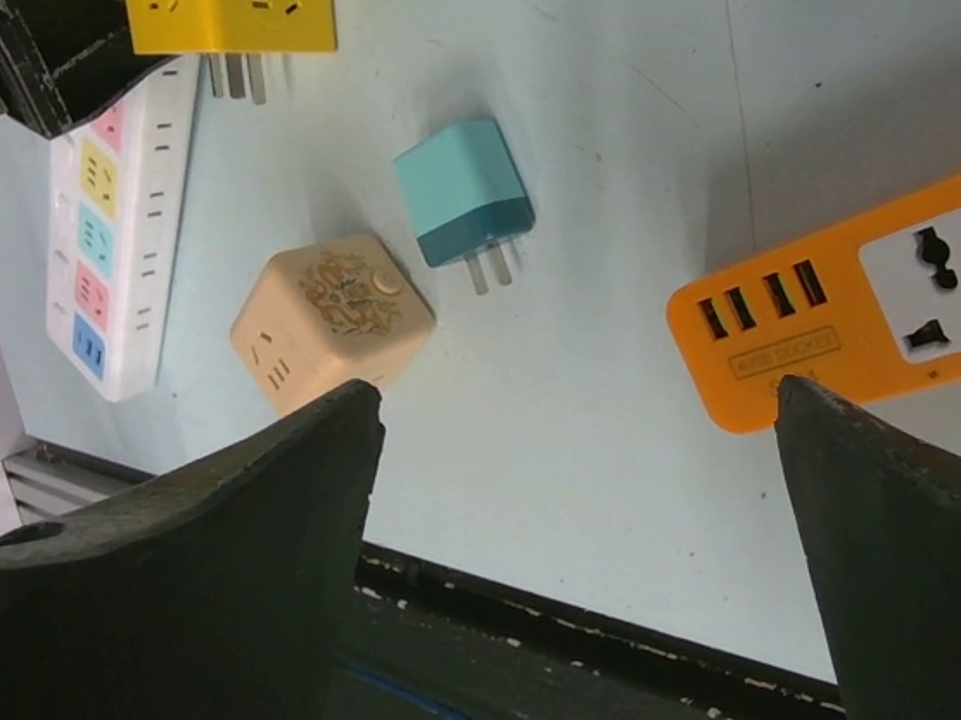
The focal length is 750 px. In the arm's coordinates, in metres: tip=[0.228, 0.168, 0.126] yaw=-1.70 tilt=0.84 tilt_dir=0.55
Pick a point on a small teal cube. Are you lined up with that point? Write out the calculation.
Small teal cube: pixel (464, 194)
Where the gripper would land, going straight down: (740, 308)
Offset right in the picture ≈ -0.107 m
Offset up in the picture ≈ 0.025 m
Picture right, in the arm's axes = (cos(yaw), sin(yaw)) = (cos(-1.70), sin(-1.70)) = (-0.129, -0.992)
Picture up, in the arm's axes = (-sin(yaw), cos(yaw)) = (0.992, -0.129)
Move = offset right × picture right + offset up × picture up = -0.107 × (-0.129, -0.992) + 0.025 × (0.992, -0.129) = (0.039, 0.103) m
New position = tip + move = (0.228, 0.168) + (0.039, 0.103) = (0.267, 0.271) m
Distance to move = √(0.039² + 0.103²) = 0.110 m
Lined up (within 0.02 m)? 0.110 ≥ 0.02, so no
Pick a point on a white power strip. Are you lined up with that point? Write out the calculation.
White power strip: pixel (118, 159)
Where the gripper would land, going straight down: (740, 308)
Offset right in the picture ≈ -0.345 m
Offset up in the picture ≈ 0.029 m
Picture right, in the arm's axes = (cos(yaw), sin(yaw)) = (cos(-1.70), sin(-1.70)) = (-0.129, -0.992)
Picture up, in the arm's axes = (-sin(yaw), cos(yaw)) = (0.992, -0.129)
Move = offset right × picture right + offset up × picture up = -0.345 × (-0.129, -0.992) + 0.029 × (0.992, -0.129) = (0.073, 0.338) m
New position = tip + move = (0.228, 0.168) + (0.073, 0.338) = (0.301, 0.506) m
Distance to move = √(0.073² + 0.338²) = 0.346 m
Lined up (within 0.02 m)? 0.346 ≥ 0.02, so no
